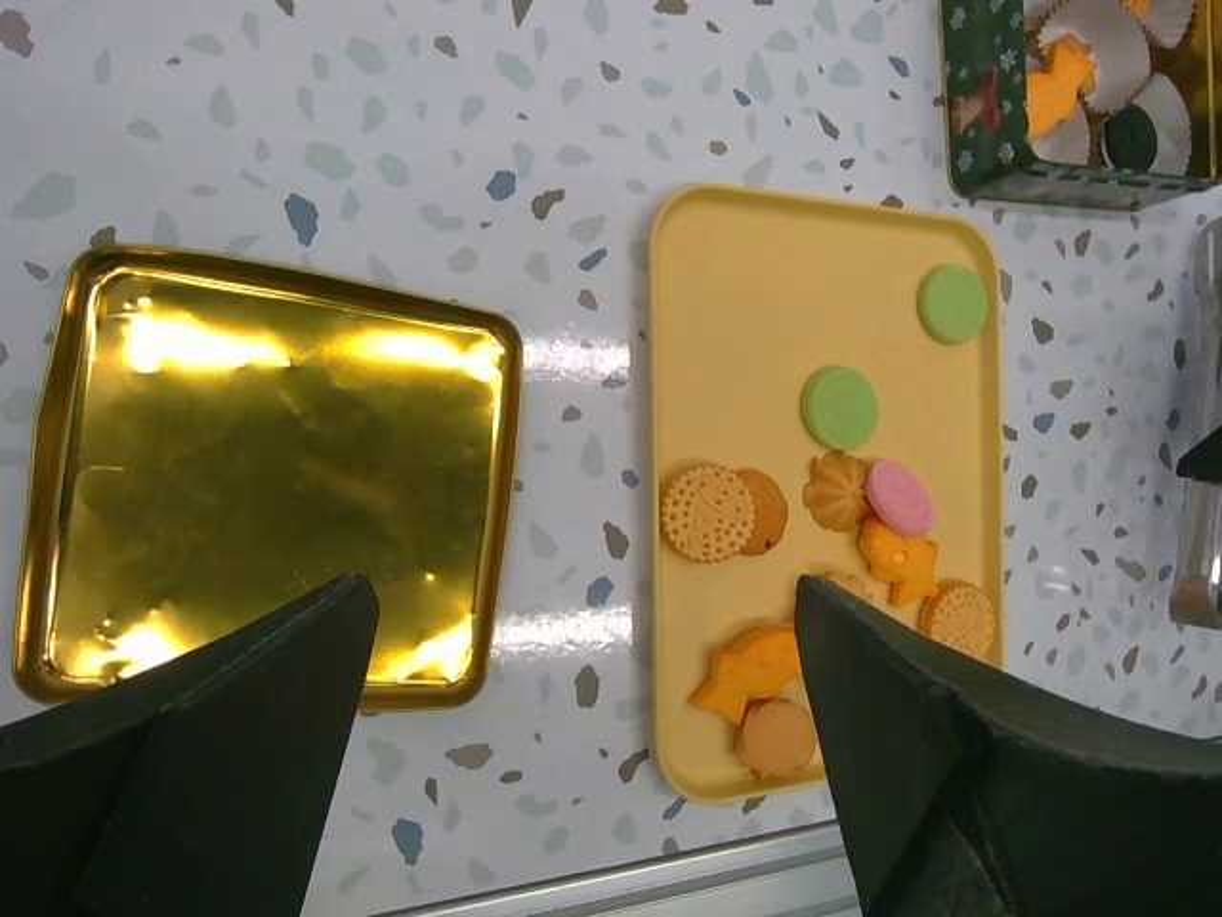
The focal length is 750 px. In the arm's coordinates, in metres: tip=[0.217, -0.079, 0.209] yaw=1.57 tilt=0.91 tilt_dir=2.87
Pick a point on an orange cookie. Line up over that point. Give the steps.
Orange cookie: pixel (707, 501)
Going straight down, the gripper lands at: (456, 529)
Offset right in the picture ≈ 0.117 m
Offset up in the picture ≈ 0.012 m
Picture right, in the arm's axes = (cos(yaw), sin(yaw)) = (cos(1.57), sin(1.57)) = (0.001, 1.000)
Picture up, in the arm's axes = (-sin(yaw), cos(yaw)) = (-1.000, 0.001)
Move = offset right × picture right + offset up × picture up = 0.117 × (0.001, 1.000) + 0.012 × (-1.000, 0.001) = (-0.012, 0.117) m
Goal = tip + move = (0.217, -0.079) + (-0.012, 0.117) = (0.205, 0.038) m
Length of the move = √((-0.012)² + 0.117²) = 0.118 m
Lined up before the move (within 0.02 m)? 0.118 ≥ 0.02, so no
